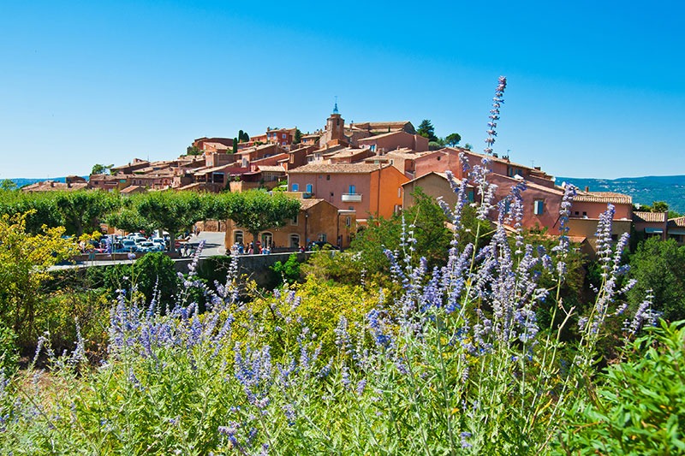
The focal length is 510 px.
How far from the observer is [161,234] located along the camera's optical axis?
4300 cm

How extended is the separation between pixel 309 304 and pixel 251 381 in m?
7.73

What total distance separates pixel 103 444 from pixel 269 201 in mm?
32158

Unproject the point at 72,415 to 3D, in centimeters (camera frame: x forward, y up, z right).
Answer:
(464, -170, -245)

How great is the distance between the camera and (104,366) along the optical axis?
547 centimetres

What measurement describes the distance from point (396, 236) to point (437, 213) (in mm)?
2551

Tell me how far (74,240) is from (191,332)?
1319 cm

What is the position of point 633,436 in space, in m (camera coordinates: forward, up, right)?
(2.23, -0.91, 1.27)

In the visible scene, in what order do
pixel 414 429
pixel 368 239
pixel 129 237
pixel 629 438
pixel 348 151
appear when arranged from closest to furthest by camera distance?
pixel 629 438
pixel 414 429
pixel 368 239
pixel 129 237
pixel 348 151

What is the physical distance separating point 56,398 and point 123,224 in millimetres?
34703

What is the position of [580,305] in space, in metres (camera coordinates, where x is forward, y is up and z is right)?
(25.59, -3.89, 11.86)

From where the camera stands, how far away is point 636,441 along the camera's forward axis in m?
2.24

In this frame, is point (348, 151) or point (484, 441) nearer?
point (484, 441)

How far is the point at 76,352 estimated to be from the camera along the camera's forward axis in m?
5.80

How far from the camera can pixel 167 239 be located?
136ft

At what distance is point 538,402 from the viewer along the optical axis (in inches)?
148

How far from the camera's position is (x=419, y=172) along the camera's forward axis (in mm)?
42344

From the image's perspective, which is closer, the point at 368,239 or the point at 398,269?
the point at 398,269

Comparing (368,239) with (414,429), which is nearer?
(414,429)

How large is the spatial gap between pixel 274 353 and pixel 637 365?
23.0 feet

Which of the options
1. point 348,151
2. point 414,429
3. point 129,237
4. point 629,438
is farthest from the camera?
point 348,151

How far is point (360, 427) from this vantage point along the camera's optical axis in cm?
388

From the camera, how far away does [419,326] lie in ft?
15.0
